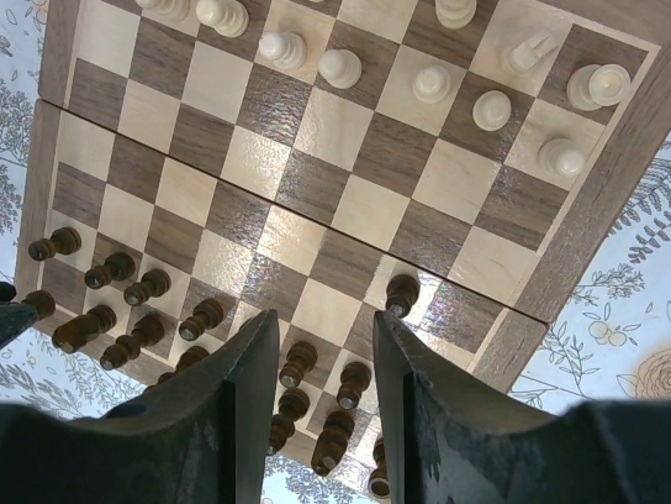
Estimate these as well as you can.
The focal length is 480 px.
From the viewpoint of this photo, the spot at pixel (650, 314) is 241 mm away.
The spot at pixel (201, 269) has a depth from the camera of 263 mm.
The z-distance from the camera to the spot at pixel (11, 271) is 328 mm.
